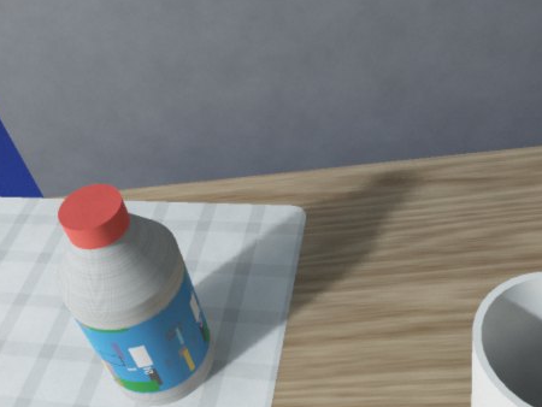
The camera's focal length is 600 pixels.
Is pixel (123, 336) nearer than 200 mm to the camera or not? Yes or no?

No.

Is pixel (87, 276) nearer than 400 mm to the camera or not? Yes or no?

Yes.

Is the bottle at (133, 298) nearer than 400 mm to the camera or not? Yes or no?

Yes.

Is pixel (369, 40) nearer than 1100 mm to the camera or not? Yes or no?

Yes.

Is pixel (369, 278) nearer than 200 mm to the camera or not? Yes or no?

No.

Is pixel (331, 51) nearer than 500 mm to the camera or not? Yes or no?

No.

